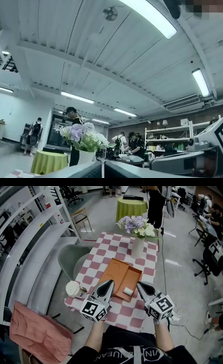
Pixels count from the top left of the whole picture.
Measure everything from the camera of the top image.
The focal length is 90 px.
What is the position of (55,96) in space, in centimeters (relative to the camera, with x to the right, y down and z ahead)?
(-253.2, 26.8, 391.5)

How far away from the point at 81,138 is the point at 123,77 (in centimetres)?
258.4

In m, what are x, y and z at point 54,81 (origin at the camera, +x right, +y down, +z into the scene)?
(-2.058, -0.365, 3.186)

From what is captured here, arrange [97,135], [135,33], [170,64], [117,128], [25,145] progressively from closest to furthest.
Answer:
[97,135], [135,33], [170,64], [25,145], [117,128]

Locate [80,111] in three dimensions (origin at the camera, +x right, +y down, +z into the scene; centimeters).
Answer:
(-161.8, 112.1, 460.2)

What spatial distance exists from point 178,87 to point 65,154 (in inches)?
141.61

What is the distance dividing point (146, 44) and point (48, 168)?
9.382 ft

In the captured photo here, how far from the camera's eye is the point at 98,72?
2.421 metres

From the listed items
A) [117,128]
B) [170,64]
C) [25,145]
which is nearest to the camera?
[170,64]

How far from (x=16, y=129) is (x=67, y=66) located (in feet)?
11.800

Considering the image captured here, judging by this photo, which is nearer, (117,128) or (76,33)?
(76,33)

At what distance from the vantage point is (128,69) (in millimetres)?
2560

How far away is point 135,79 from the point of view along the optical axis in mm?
2843

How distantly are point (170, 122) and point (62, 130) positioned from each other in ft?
14.466

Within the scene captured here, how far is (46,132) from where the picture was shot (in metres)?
3.418

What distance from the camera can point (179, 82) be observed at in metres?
2.641

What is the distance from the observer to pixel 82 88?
3.471 metres

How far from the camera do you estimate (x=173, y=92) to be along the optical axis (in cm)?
309.4

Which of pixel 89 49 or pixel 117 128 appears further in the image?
pixel 117 128

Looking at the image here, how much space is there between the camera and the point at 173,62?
6.985 feet

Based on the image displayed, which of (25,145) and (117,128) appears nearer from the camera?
(25,145)

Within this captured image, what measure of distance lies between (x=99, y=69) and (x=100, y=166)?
2.487 meters

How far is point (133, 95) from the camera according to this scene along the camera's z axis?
3.528m
